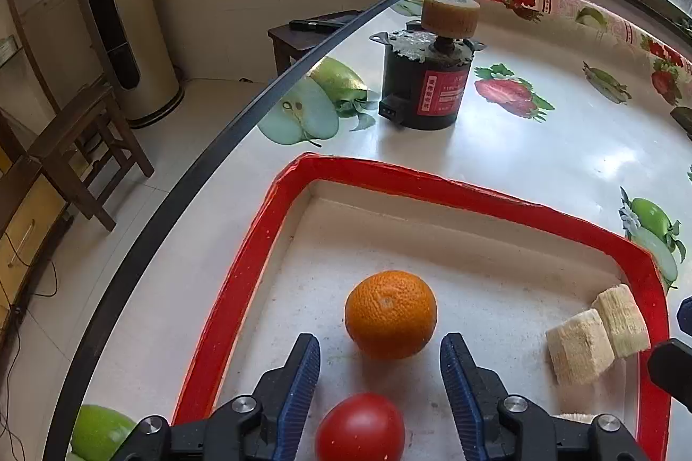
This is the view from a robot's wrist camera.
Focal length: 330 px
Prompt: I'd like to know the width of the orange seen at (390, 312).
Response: Around 0.034 metres.

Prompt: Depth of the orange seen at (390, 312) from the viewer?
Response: Around 0.113 metres.

